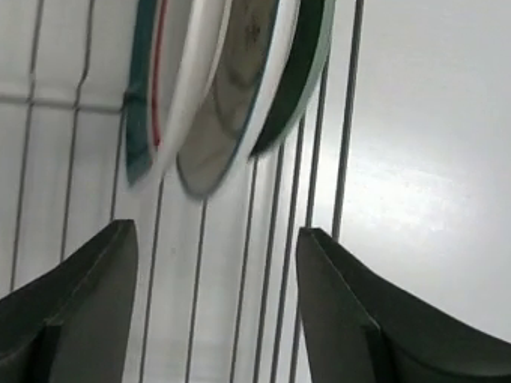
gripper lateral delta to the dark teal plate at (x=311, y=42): Right: 4.6 cm
